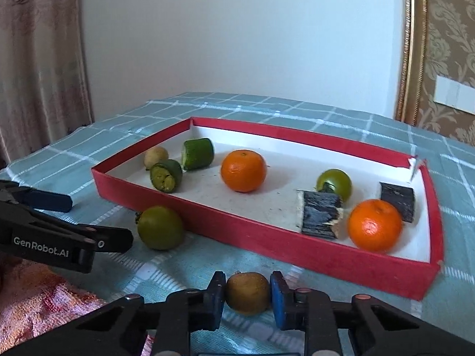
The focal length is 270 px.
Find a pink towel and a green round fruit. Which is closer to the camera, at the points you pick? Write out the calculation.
Pink towel: at (33, 298), depth ~ 12.7 cm
Green round fruit: at (335, 185), depth ~ 22.5 cm
Compare the depths: 12.7 < 22.5
Closer to the camera: pink towel
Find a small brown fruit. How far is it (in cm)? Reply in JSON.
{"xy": [248, 293], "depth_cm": 11.8}
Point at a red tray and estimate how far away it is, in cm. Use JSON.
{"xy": [286, 248], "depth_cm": 17.2}
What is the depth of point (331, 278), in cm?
17.2
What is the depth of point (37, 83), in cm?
71.7
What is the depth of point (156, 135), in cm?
31.4
